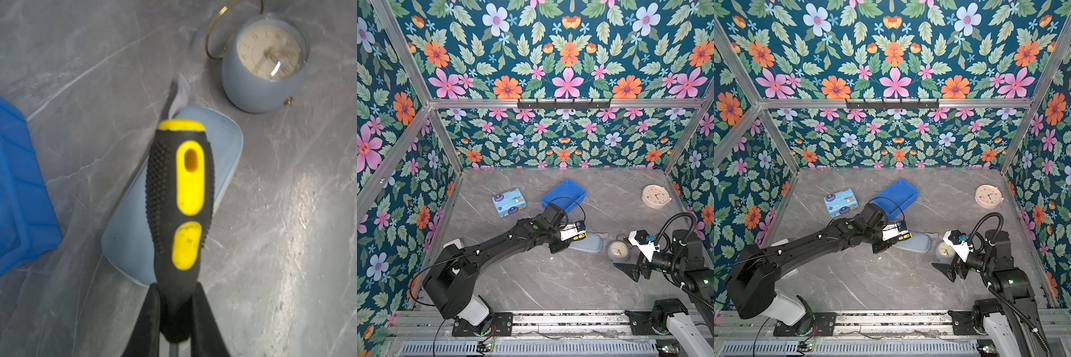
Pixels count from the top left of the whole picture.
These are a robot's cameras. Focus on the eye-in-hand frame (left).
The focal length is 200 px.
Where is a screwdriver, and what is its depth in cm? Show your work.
Location: (182, 201)
Edge pixels: (150, 231), (207, 231)
Span in pixels = 207 − 150 = 57 px
True span ≈ 2.0 cm
Distance = focal length × true span / span in pixels = 200 × 2.0 / 57 = 7.0 cm
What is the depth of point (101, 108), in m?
0.265
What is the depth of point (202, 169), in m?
0.066
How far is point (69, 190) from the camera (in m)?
0.242
